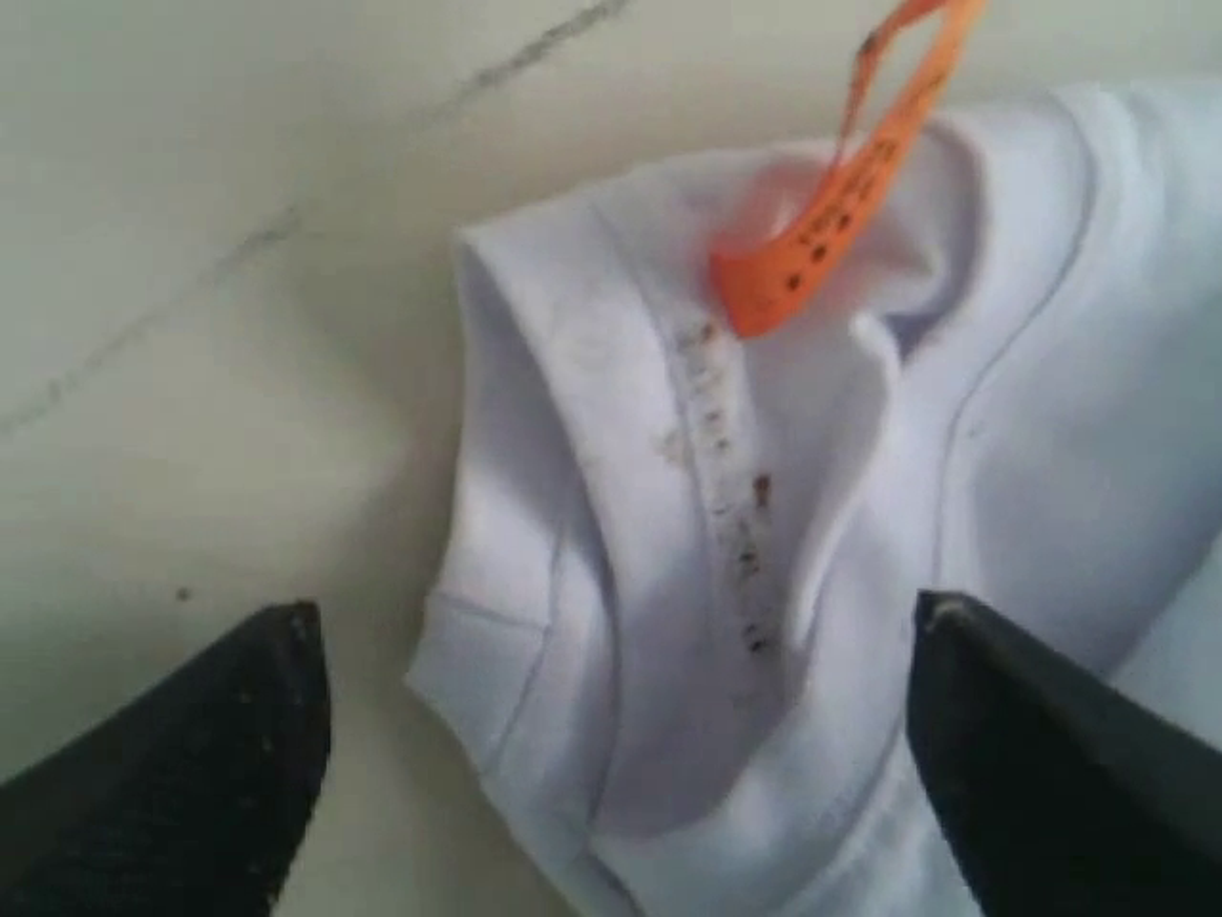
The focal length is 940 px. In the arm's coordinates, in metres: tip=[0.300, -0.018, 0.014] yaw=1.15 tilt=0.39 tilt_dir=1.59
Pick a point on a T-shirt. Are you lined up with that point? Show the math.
T-shirt: at (631, 633)
Where the gripper would land: (582, 621)
Error right in the picture ≈ 0.007 m
Error up in the picture ≈ -0.003 m
Picture right, in the arm's axes = (cos(yaw), sin(yaw)) = (cos(1.15), sin(1.15)) = (0.408, 0.913)
Picture up, in the arm's axes = (-sin(yaw), cos(yaw)) = (-0.913, 0.408)
Move = error right · picture right + error up · picture up = 0.007 · (0.408, 0.913) + (-0.003) · (-0.913, 0.408) = (0.006, 0.005) m
Target = tip + move = (0.300, -0.018) + (0.006, 0.005) = (0.306, -0.013) m
Distance to move = √(0.006² + 0.005²) = 0.008 m
Lined up (within 0.02 m)? 0.008 < 0.02, so yes
